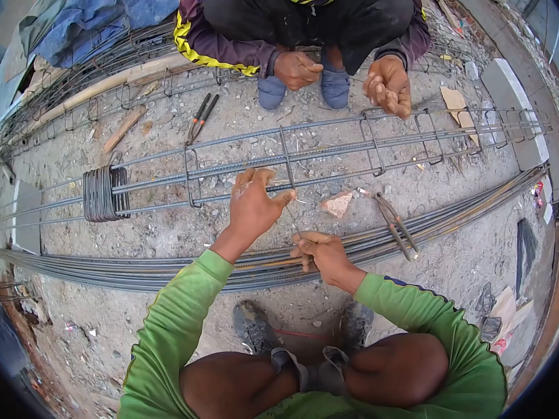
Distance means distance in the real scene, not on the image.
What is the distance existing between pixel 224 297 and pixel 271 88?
689 mm

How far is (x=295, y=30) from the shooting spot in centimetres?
40.8

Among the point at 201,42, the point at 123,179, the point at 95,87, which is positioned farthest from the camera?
the point at 95,87

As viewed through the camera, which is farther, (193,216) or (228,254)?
(193,216)

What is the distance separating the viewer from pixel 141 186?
1.438 ft

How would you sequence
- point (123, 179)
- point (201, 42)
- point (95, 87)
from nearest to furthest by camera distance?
point (201, 42)
point (123, 179)
point (95, 87)

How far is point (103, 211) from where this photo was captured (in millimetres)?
425

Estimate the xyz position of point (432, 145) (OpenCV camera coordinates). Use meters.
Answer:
(0.582, -0.217, 0.634)

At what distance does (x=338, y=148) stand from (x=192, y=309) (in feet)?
1.439

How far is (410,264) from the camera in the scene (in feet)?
1.893

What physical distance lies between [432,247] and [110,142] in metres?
1.277

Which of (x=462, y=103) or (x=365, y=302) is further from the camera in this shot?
(x=462, y=103)

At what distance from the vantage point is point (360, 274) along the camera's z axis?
364 millimetres

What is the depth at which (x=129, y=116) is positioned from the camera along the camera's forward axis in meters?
0.679

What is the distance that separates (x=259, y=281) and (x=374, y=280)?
0.339m

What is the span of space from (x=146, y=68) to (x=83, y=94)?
43.5cm

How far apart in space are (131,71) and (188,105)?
1.194 ft

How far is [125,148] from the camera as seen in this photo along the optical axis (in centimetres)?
67.2

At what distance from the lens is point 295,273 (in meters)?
0.606

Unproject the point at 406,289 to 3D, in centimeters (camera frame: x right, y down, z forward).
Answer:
(22.8, 15.4, 32.0)

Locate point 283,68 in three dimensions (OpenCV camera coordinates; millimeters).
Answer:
(10, -280, 363)

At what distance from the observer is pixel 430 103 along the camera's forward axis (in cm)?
62.6
